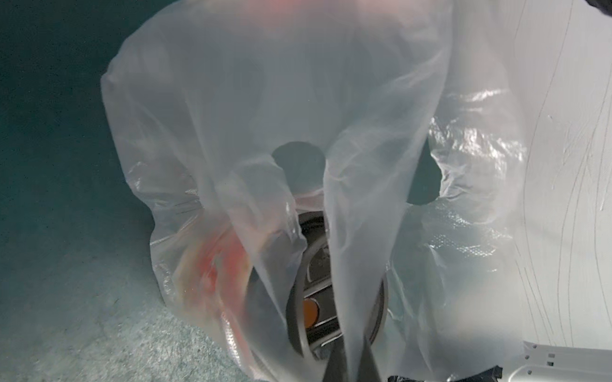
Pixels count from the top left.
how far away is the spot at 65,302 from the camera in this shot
0.248 meters
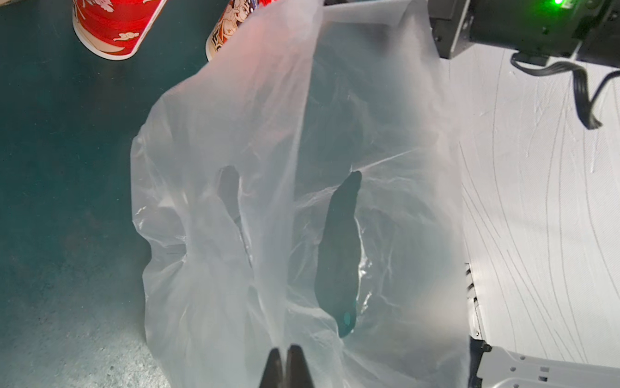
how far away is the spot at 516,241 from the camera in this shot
0.629 meters
